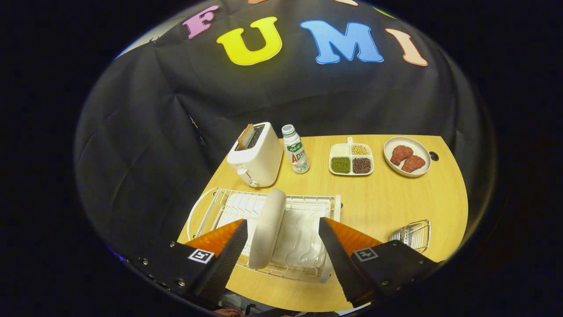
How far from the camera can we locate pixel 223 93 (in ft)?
1.89

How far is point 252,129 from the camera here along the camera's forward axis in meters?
0.49

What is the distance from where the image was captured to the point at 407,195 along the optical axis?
0.31 m

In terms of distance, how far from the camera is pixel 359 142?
534 millimetres

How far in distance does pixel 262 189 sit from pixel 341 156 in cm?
31.4

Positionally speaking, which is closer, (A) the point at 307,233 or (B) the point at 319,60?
(A) the point at 307,233

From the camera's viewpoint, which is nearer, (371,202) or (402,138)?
(371,202)

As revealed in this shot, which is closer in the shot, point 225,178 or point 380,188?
point 380,188

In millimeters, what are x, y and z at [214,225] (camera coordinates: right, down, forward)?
(-245, 242, 414)

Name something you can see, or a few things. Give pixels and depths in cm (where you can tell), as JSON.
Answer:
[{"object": "dish rack", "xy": [304, 220], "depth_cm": 35.4}, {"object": "edge-on plate", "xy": [268, 226]}, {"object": "bench", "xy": [396, 206], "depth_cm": 30.7}]

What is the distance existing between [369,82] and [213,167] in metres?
1.07

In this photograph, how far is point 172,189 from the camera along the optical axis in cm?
59.9

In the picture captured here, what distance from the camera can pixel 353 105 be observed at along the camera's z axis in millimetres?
570

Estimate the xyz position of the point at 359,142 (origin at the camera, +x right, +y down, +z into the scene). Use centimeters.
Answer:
(30.1, -10.0, 53.2)

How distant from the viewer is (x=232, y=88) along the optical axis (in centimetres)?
55.9

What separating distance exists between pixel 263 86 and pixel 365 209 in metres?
0.66

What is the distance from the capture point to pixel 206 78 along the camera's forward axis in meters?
0.50

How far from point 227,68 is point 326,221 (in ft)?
2.38
